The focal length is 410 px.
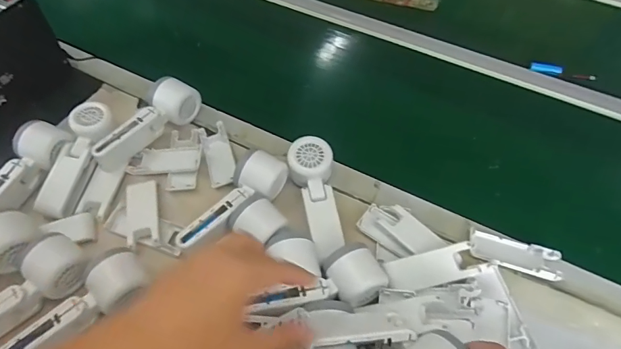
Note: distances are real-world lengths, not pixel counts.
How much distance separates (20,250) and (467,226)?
535 millimetres

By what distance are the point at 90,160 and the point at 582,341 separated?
2.052 feet

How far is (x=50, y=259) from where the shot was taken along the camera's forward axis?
1.427ft

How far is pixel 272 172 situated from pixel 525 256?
0.319m

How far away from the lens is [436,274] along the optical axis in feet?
1.523

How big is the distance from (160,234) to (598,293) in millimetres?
514

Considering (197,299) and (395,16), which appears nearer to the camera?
(197,299)

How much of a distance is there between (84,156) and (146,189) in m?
0.092

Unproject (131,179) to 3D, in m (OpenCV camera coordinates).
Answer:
(-0.250, 0.007, 0.547)

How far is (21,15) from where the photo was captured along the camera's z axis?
0.535m

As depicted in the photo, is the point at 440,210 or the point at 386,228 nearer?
the point at 386,228

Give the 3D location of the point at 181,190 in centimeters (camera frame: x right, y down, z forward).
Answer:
(-17.8, 2.2, 54.4)

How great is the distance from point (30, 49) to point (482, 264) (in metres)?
0.675

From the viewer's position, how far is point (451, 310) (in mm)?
417

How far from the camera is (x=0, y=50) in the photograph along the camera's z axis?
0.530 metres

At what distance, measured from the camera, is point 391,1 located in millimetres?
852

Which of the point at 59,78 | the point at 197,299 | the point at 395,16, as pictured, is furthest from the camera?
the point at 395,16

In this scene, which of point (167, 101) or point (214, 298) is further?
point (167, 101)

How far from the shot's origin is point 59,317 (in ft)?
1.304

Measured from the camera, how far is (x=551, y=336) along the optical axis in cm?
45.5

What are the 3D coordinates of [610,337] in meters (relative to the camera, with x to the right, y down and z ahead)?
(0.324, 0.178, 0.461)

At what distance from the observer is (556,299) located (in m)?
0.479

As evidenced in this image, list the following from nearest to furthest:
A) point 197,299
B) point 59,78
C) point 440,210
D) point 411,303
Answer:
point 197,299 → point 411,303 → point 440,210 → point 59,78
